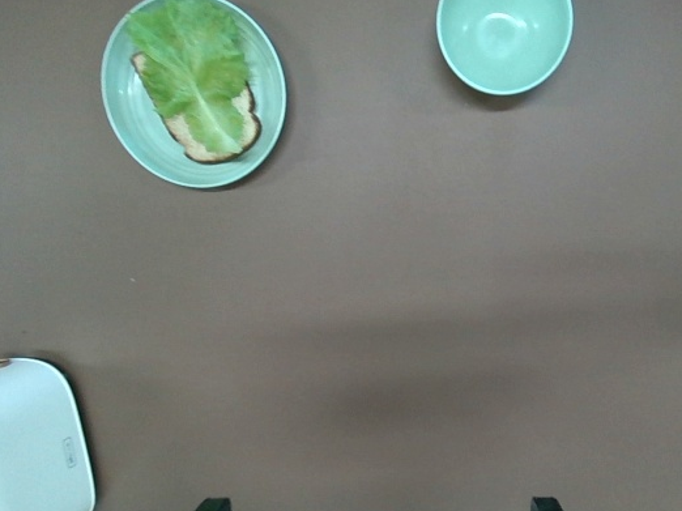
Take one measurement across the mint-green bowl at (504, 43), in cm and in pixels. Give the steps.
Actual size ≈ 12.8 cm
Edge pixels: (440, 46), (567, 46)
Size in the image = 567 - 440 = 127 px
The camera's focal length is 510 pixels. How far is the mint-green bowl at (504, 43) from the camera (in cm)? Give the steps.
Distance from the camera = focal length * actual size / size in the image = 510 * 12.8 / 127 = 51.4 cm
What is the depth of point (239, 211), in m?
0.59
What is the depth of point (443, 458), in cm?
66.0
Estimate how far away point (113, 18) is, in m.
0.55
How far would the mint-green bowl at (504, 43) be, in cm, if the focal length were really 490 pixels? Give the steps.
Distance from the camera = focal length * actual size / size in the image = 490 * 12.8 / 127 = 49.4 cm
